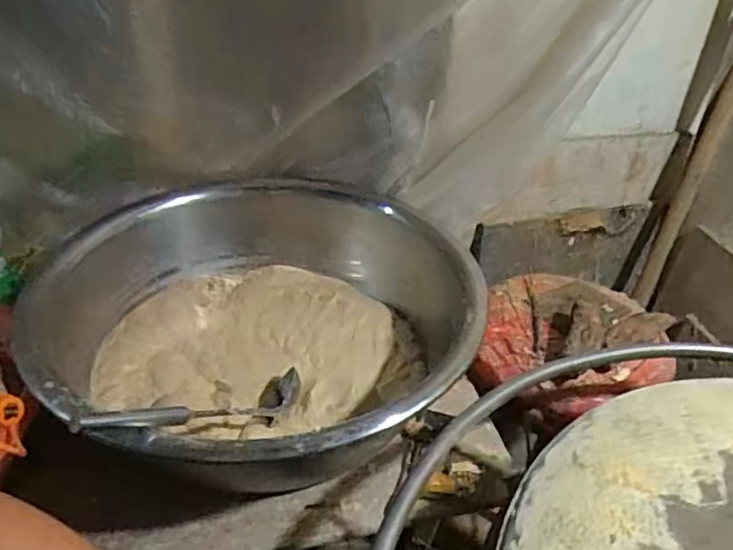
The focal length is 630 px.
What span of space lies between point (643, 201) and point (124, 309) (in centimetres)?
102.3

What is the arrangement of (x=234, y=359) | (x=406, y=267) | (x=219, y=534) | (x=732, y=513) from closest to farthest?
(x=732, y=513)
(x=219, y=534)
(x=234, y=359)
(x=406, y=267)

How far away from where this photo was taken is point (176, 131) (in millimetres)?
1049

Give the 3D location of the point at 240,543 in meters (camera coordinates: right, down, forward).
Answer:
(-0.147, 0.316, 0.746)

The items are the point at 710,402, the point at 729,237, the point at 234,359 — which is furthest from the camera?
the point at 729,237

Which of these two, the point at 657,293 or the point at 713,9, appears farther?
the point at 657,293

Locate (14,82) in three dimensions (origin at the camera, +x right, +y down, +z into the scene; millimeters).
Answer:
(-483, -264, 889)

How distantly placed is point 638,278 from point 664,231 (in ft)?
0.372

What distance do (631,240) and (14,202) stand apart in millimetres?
1150

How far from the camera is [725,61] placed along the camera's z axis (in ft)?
3.676

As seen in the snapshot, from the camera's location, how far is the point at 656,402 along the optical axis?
25.82 inches

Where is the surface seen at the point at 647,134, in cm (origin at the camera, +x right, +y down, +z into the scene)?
(56.1, -28.0, 122.4)

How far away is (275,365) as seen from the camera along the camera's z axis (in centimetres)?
93.9

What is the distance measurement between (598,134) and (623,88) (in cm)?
9.5

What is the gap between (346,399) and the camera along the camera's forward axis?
2.950 feet

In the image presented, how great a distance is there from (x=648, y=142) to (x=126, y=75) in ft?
3.175

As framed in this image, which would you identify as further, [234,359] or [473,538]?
[473,538]

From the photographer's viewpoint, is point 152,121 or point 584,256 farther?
point 584,256

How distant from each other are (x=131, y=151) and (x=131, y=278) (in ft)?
0.678

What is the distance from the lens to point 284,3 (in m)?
0.949

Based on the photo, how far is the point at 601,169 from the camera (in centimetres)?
124.3

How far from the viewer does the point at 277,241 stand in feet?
3.689

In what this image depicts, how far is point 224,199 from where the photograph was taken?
1.099 m
